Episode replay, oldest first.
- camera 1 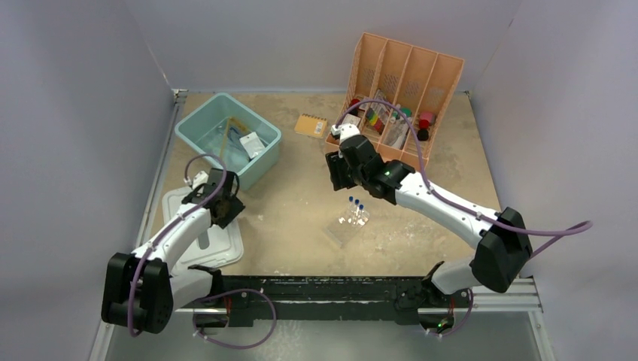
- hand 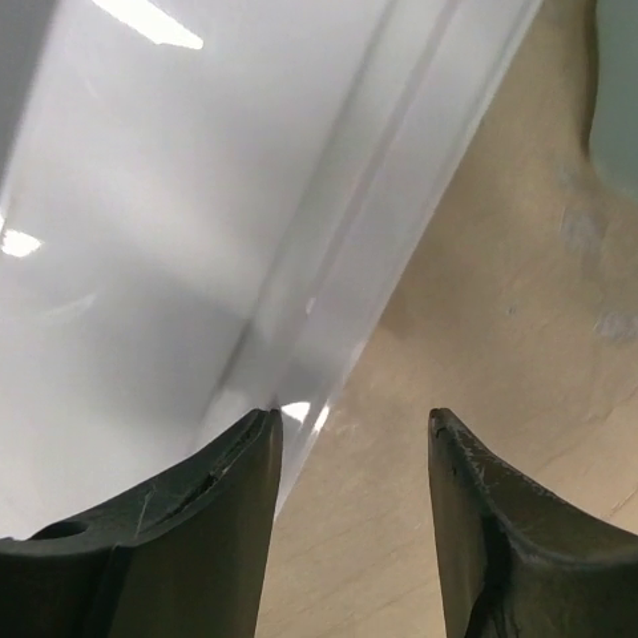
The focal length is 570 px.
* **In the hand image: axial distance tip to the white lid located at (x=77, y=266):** 27 mm.
